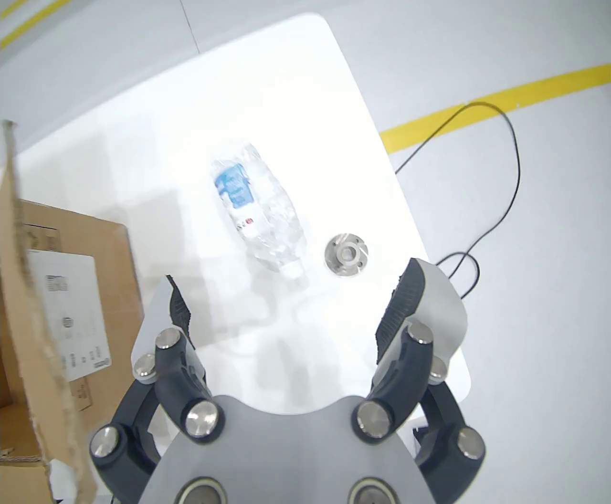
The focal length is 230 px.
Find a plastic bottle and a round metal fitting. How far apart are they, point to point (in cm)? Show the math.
Plastic bottle: pixel (257, 214), depth ~ 27.5 cm
Round metal fitting: pixel (346, 254), depth ~ 30.9 cm
Difference in the image plane ~ 12.2 cm
Depth difference = 30.9 - 27.5 = 3.4 cm
Straight-line distance = sqrt(difference in the image plane**2 + depth difference**2) = sqrt(12.2**2 + 3.4**2) = 12.7 cm
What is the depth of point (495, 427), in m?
0.765
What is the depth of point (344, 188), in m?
0.314
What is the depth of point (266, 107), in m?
0.326
